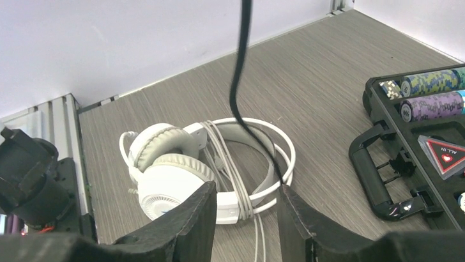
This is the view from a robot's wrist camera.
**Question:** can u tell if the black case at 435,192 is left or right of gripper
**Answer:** Right

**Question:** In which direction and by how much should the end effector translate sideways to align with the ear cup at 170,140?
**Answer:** Left by 3.9 inches

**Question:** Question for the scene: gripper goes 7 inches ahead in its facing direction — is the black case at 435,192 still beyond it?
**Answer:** No

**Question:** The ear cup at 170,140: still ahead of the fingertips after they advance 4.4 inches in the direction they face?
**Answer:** Yes

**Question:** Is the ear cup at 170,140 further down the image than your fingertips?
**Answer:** No

